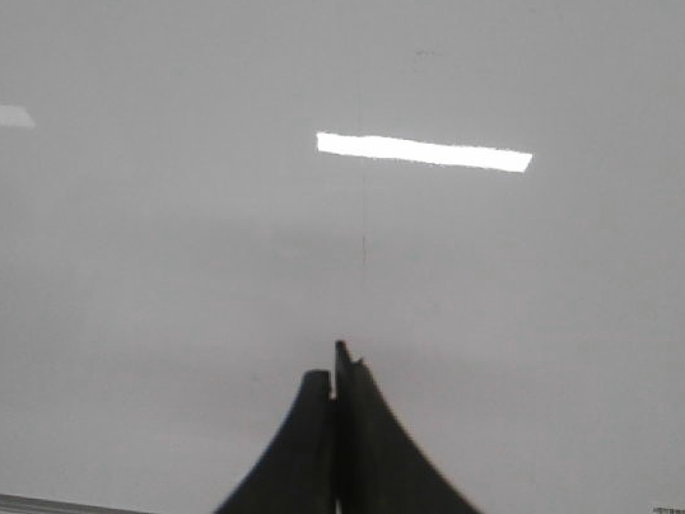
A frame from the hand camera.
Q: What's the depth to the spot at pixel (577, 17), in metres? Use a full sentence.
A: Looking through the camera, the spot at pixel (577, 17) is about 0.294 m away.
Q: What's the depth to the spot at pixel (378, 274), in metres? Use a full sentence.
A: Looking through the camera, the spot at pixel (378, 274) is about 0.313 m away.
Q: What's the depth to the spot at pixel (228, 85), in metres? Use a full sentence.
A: Looking through the camera, the spot at pixel (228, 85) is about 0.305 m away.
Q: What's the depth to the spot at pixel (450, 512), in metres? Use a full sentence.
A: Looking through the camera, the spot at pixel (450, 512) is about 0.071 m away.
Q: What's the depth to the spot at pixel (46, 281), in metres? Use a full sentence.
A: Looking through the camera, the spot at pixel (46, 281) is about 0.321 m away.
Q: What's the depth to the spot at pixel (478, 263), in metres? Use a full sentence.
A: Looking through the camera, the spot at pixel (478, 263) is about 0.310 m away.
